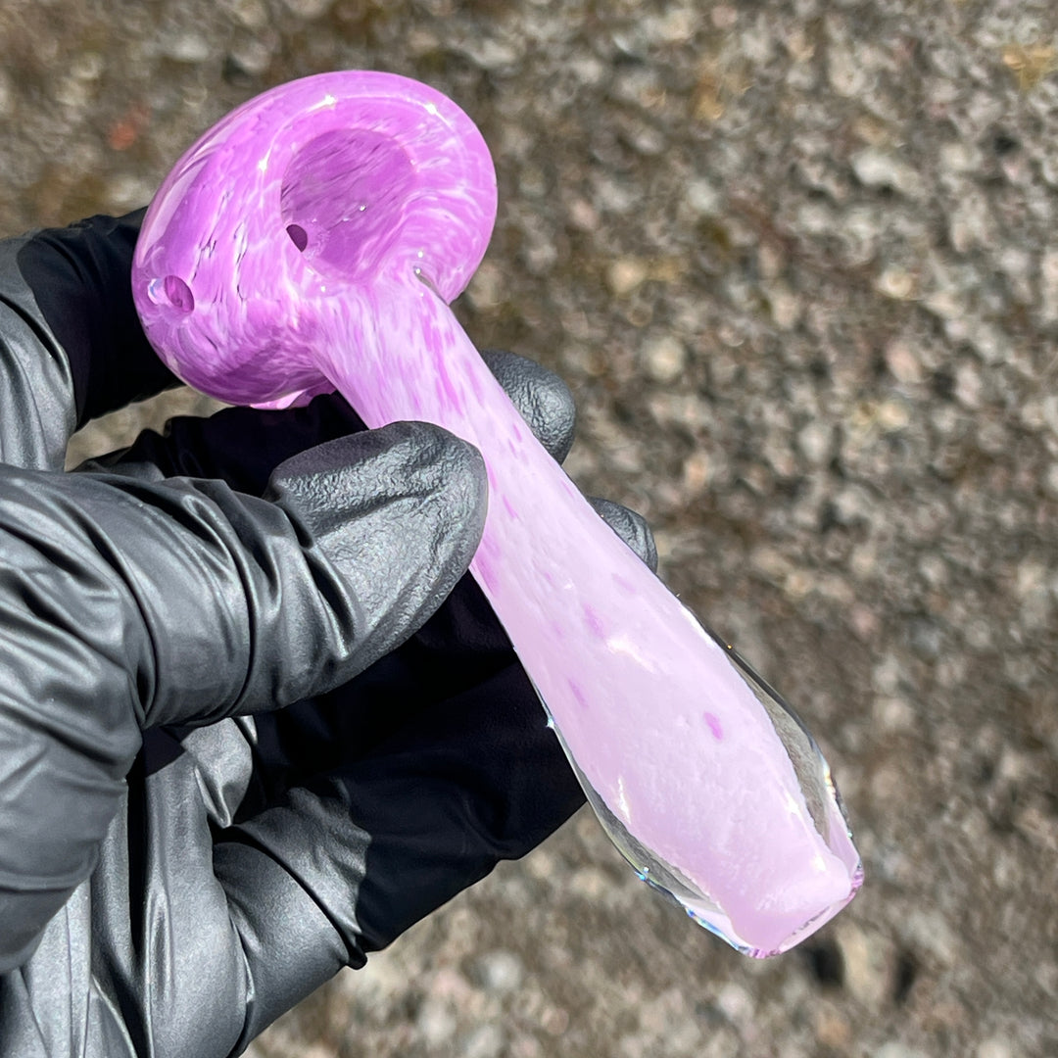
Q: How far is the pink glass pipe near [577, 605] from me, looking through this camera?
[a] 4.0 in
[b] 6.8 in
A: [b]
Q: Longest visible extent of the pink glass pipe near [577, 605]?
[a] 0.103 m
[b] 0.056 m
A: [a]
